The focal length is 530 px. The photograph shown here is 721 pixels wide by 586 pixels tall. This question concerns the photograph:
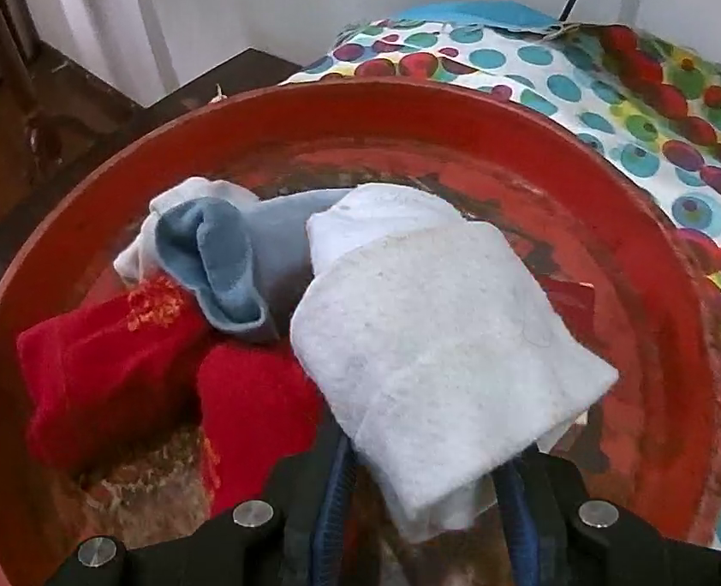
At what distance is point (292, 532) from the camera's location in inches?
2.93

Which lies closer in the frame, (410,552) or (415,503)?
(415,503)

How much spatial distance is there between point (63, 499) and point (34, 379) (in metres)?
0.055

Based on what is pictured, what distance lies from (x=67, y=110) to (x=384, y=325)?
187.2 cm

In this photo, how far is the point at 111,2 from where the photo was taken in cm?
106.7

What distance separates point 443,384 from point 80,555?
6.6 cm

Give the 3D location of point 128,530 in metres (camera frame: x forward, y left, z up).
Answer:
(0.185, 0.097, -0.096)

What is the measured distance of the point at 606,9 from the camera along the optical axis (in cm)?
33.4

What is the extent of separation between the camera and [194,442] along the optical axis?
0.209m

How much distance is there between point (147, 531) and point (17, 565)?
2.31 inches

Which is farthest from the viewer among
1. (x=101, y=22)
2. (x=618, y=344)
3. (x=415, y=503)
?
(x=101, y=22)

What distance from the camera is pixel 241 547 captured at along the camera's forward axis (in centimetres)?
7.1

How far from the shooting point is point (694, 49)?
0.982 feet

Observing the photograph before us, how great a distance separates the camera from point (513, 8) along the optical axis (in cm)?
33.9

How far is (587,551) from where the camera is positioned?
6.8 cm

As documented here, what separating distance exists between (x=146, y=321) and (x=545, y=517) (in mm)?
166

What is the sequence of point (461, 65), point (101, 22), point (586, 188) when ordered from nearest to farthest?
1. point (586, 188)
2. point (461, 65)
3. point (101, 22)

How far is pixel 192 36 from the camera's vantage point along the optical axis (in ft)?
2.836

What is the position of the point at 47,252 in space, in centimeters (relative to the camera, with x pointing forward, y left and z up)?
(24.7, 16.9, 2.0)

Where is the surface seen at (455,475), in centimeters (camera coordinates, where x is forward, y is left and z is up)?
(8.1, -1.5, -3.0)

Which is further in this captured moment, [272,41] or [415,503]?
[272,41]

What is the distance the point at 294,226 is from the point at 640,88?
0.904 ft

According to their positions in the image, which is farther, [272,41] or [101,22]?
[101,22]
